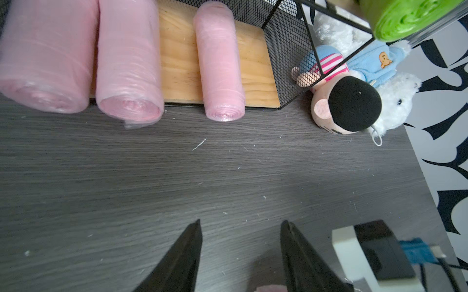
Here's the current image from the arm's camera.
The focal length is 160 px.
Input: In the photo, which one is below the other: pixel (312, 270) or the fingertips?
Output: pixel (312, 270)
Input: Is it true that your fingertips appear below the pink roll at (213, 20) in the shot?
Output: yes
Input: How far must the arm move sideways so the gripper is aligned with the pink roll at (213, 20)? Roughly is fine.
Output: left 30mm
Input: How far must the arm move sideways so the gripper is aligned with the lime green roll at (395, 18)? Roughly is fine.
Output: right 104mm
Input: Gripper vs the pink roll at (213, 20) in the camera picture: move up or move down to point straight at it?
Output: up
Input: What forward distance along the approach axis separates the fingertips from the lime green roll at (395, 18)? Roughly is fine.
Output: 68mm
